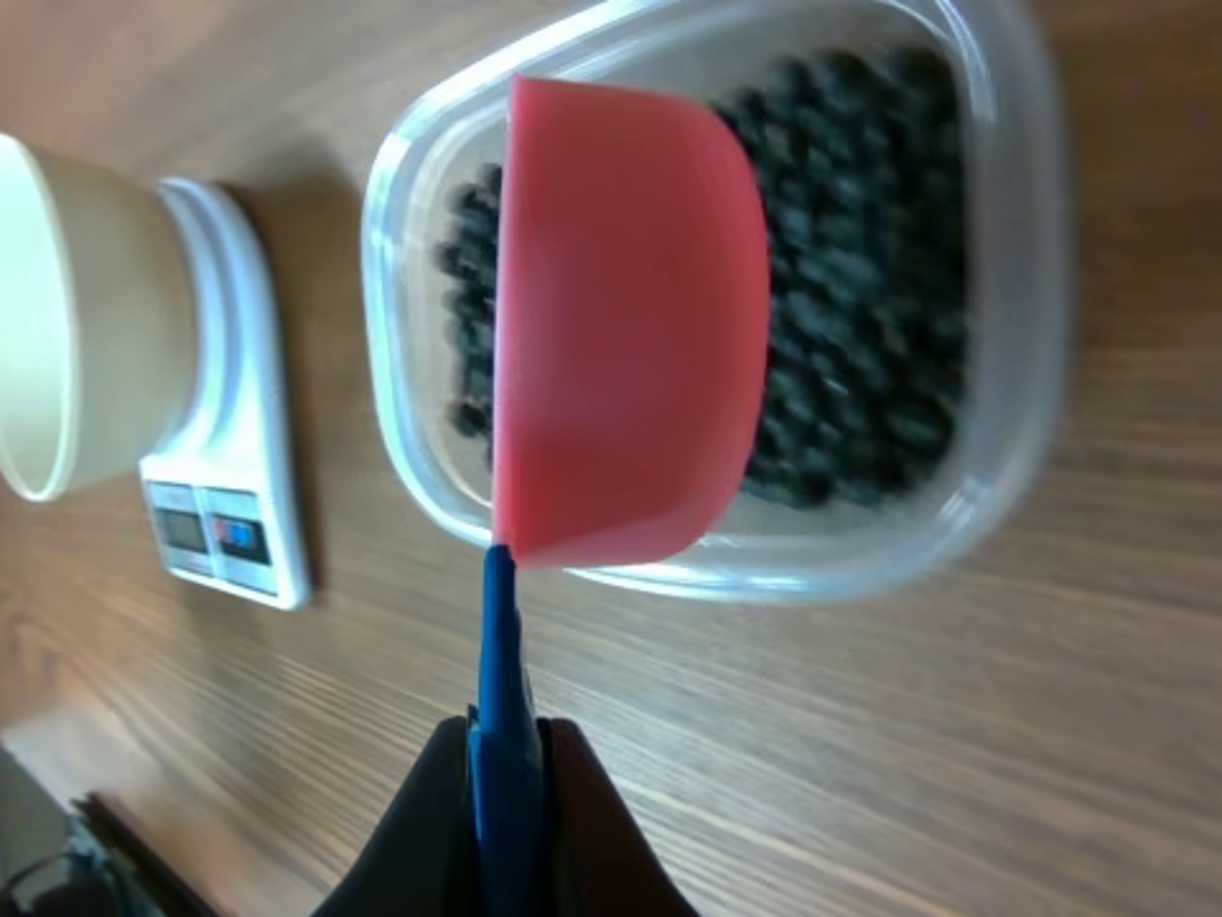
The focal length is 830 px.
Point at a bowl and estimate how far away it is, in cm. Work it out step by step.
Position in the image: (72, 266)
Opposite edges: (62, 157), (94, 479)
Apparent size = sqrt((94 - 62)^2 + (479 - 157)^2) = 324 px
Actual size: about 13.8 cm
Depth = focal length * actual size / apparent size = 830 * 13.8 / 324 = 35.4 cm
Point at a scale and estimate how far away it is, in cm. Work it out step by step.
Position in the image: (220, 480)
Opposite edges: (183, 180), (232, 592)
Apparent size = sqrt((232 - 183)^2 + (592 - 180)^2) = 415 px
Actual size: about 21.5 cm
Depth = focal length * actual size / apparent size = 830 * 21.5 / 415 = 43.0 cm
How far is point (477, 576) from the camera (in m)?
0.328
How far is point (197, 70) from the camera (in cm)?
43.6
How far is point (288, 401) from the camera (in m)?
0.413
